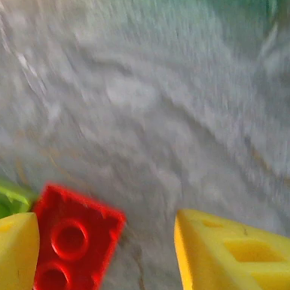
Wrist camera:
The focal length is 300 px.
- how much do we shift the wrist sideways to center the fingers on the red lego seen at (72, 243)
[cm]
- 1.3 cm to the left
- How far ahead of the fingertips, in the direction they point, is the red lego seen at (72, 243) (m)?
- 0.009 m
